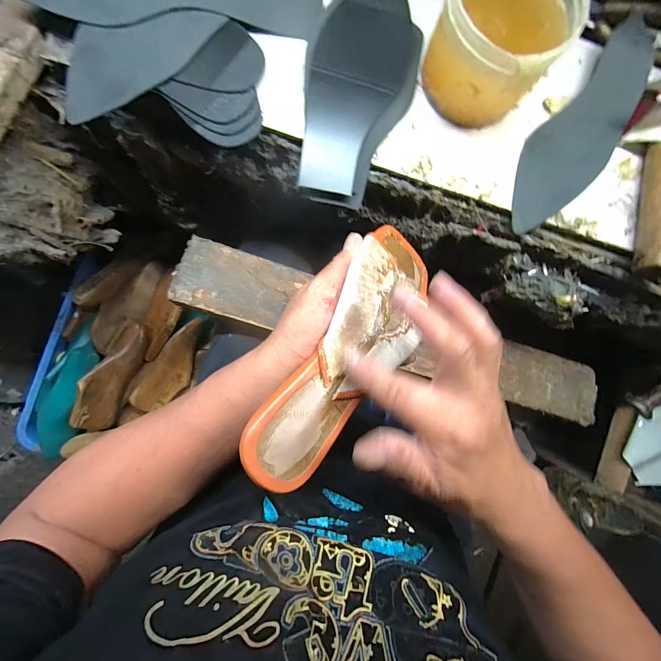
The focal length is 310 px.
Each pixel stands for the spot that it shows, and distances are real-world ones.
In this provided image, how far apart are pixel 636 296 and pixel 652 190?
0.112 metres

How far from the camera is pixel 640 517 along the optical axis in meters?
0.508

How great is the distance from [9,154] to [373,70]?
0.367 meters

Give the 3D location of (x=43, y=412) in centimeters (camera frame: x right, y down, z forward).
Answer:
(-58.3, 16.6, 65.6)

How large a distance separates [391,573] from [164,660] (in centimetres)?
14.5

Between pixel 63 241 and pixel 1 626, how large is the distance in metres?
0.342

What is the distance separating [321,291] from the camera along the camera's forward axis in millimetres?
241

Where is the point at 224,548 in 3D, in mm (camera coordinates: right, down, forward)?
(-69, 144, 211)

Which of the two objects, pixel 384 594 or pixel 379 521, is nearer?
pixel 384 594

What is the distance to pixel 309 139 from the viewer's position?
27.3 cm

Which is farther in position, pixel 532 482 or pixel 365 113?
pixel 365 113

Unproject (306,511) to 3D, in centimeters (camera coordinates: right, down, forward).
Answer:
(-1.9, 14.6, 25.6)

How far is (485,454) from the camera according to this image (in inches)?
7.46

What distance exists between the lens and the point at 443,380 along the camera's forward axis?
0.640 feet

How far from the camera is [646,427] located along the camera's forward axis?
56.1 centimetres

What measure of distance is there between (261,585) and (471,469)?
14.8 cm

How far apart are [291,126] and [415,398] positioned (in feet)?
0.872

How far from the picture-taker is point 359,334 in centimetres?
24.1

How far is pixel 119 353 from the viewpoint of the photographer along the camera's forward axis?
627mm

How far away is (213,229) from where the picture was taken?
46.1 cm

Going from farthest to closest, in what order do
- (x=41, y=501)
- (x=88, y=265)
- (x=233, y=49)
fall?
(x=88, y=265) > (x=233, y=49) > (x=41, y=501)

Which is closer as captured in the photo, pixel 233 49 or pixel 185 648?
pixel 185 648

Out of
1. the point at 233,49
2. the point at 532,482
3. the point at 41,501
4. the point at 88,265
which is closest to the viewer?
the point at 532,482
